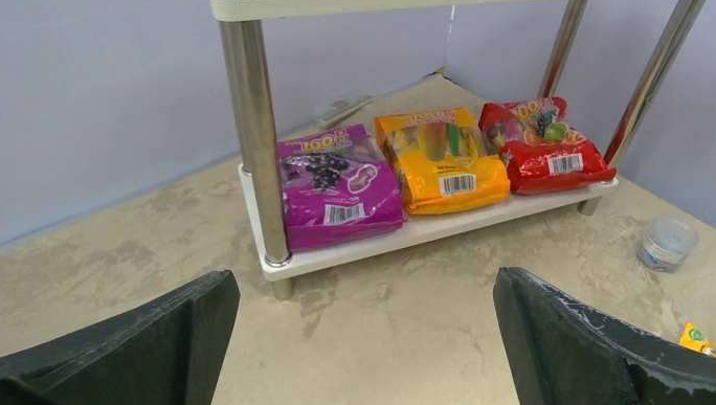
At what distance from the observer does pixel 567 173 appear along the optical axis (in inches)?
21.32

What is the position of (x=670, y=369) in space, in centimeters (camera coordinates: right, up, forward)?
(4.6, -2.5, 6.2)

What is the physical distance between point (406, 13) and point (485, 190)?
474mm

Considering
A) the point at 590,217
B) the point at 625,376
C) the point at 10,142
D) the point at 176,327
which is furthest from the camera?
the point at 590,217

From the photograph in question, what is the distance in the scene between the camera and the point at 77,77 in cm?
56.6

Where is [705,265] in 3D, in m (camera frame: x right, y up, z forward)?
(0.482, -0.087, 0.586)

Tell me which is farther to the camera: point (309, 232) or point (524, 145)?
point (524, 145)

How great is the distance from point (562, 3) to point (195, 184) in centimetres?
66.2

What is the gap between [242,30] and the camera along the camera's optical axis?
0.319 meters

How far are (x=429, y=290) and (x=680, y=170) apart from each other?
0.477 metres

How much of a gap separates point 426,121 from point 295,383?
0.347 m

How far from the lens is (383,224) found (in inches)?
19.15

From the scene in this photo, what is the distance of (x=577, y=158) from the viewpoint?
1.779 feet

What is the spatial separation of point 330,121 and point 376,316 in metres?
0.409

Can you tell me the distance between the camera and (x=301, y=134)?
802 millimetres

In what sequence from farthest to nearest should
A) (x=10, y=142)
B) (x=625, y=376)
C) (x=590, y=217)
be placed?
(x=590, y=217) > (x=10, y=142) > (x=625, y=376)

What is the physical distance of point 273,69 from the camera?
0.731m

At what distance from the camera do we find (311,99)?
818 mm

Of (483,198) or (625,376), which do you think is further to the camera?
(483,198)

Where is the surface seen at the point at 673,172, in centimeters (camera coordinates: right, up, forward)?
(51.5, 4.9, 69.3)

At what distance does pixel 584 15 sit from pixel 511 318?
0.744m

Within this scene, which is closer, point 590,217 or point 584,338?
point 584,338

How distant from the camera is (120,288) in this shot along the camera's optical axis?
54.8 cm
